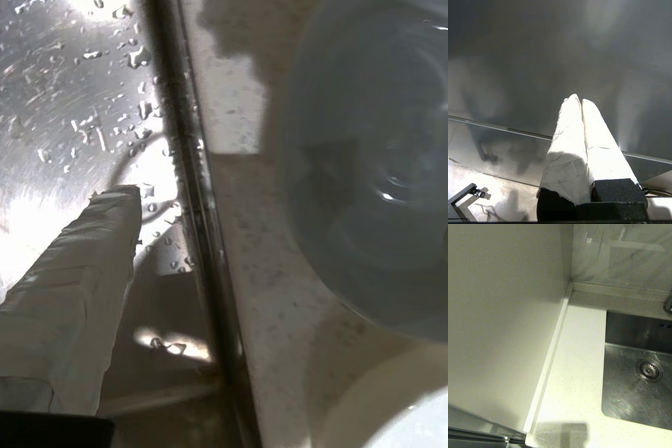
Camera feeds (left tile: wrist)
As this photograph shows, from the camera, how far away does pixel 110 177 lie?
381 millimetres

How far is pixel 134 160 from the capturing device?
0.381 meters

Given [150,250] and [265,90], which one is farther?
[150,250]

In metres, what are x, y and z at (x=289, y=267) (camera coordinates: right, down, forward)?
(0.026, 0.017, 0.180)

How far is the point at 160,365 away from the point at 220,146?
275 mm

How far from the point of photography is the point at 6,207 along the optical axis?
15.01 inches

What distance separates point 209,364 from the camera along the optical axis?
0.397 m

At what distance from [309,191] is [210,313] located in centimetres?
24.0

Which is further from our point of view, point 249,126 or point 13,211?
point 13,211

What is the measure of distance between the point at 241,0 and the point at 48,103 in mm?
247

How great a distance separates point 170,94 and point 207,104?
21.2cm

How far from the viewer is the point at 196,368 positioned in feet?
1.302

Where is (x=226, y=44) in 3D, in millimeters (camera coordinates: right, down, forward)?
(1, -68, 172)

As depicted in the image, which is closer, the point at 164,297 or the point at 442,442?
the point at 442,442

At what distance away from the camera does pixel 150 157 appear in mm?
381

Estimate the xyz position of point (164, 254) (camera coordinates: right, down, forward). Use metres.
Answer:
(-0.051, 0.026, 0.390)

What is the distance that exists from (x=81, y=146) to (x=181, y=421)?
248 millimetres

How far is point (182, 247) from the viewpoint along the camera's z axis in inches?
15.38

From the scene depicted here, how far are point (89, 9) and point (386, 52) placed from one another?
0.872ft

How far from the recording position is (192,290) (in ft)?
1.293

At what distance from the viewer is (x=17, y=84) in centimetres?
36.7
